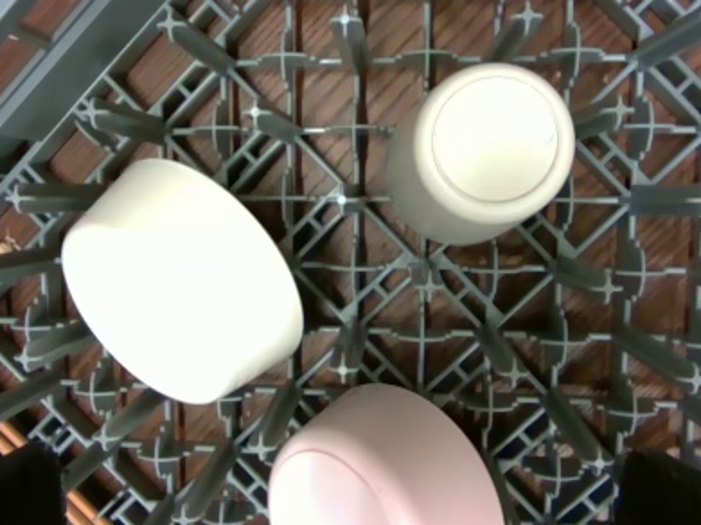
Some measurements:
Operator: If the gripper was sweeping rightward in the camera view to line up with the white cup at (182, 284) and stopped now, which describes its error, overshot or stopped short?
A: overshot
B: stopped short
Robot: A
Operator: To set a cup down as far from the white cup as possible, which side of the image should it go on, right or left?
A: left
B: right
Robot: B
